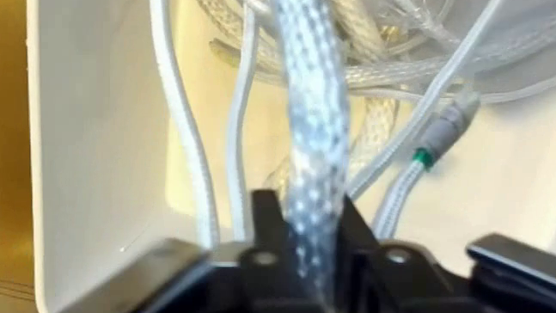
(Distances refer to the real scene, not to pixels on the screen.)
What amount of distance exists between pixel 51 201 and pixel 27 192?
0.180 metres

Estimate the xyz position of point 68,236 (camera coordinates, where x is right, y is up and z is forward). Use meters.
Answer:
(-0.129, -0.049, 0.376)

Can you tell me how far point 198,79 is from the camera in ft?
1.452

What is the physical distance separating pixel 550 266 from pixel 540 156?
296 millimetres

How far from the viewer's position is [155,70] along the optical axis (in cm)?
43.8

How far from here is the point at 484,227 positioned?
16.96 inches

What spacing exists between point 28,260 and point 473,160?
0.367 meters

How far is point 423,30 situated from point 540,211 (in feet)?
0.444

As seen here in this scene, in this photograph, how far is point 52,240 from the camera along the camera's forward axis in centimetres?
36.3

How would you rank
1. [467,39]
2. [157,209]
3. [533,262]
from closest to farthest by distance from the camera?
1. [533,262]
2. [467,39]
3. [157,209]

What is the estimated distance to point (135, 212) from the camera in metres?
0.451

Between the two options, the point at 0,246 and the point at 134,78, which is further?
the point at 0,246

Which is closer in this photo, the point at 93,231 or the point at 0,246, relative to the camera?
the point at 93,231

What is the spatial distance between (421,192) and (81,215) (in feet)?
0.734

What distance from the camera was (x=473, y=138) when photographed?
1.360 ft

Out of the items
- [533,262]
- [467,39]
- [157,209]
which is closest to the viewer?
[533,262]

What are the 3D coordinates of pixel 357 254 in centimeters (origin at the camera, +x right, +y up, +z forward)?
(1.6, -2.1, 13.4)

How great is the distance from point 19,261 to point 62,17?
0.940 feet

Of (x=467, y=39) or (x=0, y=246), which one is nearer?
(x=467, y=39)

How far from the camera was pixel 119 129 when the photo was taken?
16.19 inches

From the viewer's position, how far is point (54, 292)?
14.70 inches

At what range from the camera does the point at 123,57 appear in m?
0.394

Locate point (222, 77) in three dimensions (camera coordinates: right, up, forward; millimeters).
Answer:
(-39, 55, 439)
